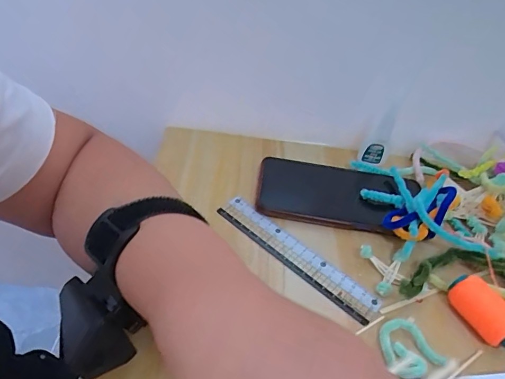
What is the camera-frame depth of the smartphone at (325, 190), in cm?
39.1
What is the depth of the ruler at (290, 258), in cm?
34.2
